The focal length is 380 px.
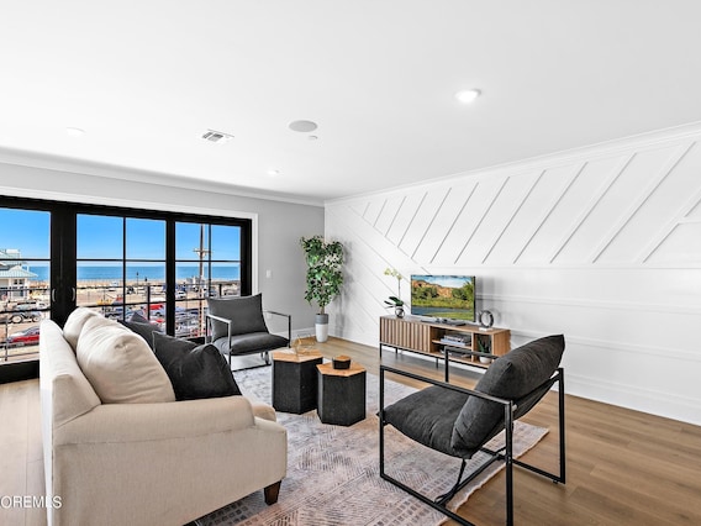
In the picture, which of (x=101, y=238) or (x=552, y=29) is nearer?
(x=552, y=29)

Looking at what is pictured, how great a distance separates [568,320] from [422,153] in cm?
216

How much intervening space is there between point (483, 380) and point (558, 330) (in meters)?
2.46

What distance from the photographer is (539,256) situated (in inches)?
158

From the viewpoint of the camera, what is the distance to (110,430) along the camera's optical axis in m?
1.41

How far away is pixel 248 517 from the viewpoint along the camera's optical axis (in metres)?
1.85

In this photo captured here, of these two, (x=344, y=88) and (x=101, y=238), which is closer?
(x=344, y=88)

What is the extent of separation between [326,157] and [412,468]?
2867 mm

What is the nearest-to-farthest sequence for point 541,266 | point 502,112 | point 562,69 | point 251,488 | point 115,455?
point 115,455
point 251,488
point 562,69
point 502,112
point 541,266

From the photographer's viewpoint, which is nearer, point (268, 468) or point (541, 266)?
point (268, 468)

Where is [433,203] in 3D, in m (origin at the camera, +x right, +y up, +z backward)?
(1.06, 0.77, -4.97)

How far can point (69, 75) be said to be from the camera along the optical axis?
85.2 inches

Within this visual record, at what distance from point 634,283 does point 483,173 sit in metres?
1.83

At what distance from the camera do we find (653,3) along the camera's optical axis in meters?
1.69

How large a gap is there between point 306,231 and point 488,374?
479 cm

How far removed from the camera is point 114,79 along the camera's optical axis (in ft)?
7.28

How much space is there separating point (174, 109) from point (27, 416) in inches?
107

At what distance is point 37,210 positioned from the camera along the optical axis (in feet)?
13.0

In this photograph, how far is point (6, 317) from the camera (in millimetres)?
3815

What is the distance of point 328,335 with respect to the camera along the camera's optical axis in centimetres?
640

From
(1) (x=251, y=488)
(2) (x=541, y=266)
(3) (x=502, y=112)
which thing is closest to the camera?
(1) (x=251, y=488)

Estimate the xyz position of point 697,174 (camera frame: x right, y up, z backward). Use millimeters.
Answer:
(2739, 698, -3145)

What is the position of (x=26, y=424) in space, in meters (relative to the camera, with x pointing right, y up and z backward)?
(-2.51, -1.24, -2.83)
